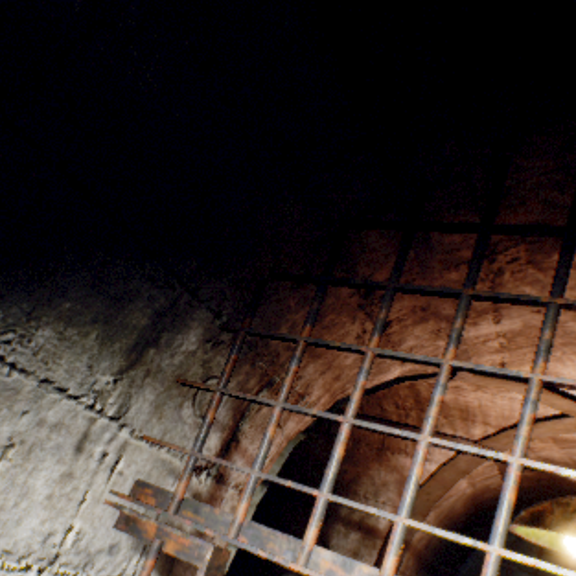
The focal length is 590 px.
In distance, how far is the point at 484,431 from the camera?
289cm

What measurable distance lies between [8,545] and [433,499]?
2.65 meters

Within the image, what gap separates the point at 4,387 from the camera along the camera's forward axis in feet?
3.21

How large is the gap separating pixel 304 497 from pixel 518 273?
7.61ft

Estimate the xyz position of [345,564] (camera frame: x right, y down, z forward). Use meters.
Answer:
(0.10, 0.50, 1.03)

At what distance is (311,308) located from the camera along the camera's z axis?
130 cm

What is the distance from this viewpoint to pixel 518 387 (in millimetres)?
2326

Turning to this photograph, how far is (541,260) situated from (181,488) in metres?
1.08

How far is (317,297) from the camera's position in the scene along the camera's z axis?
4.29 ft

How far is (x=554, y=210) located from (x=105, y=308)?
1026mm

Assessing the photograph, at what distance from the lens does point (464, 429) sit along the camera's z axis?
9.63 ft

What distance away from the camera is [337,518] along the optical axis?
11.1 feet

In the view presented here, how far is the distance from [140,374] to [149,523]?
0.33 metres

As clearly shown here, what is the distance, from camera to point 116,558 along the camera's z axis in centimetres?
127

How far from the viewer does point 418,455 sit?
3.43ft

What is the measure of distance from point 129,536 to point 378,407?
2.02m

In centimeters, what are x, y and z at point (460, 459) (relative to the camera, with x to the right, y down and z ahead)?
(88, 90, 304)

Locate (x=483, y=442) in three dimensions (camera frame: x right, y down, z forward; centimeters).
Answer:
(95, 78, 293)
